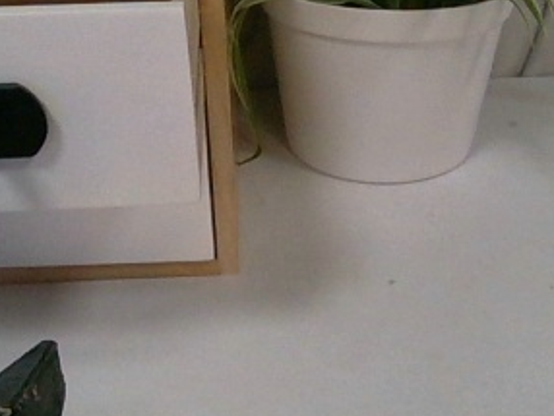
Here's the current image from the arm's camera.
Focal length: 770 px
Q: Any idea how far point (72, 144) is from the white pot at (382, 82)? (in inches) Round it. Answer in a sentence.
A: The 3D distance between point (72, 144) and the white pot at (382, 82) comes to 10 inches.
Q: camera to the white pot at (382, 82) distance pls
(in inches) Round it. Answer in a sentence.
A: Measured from the camera, the white pot at (382, 82) is 19 inches away.
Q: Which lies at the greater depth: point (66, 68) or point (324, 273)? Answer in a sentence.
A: Between point (66, 68) and point (324, 273), the more distant from the lens is point (324, 273).
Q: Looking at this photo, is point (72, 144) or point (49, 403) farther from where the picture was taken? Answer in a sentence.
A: Between point (72, 144) and point (49, 403), the object deeper in the scene is point (72, 144).
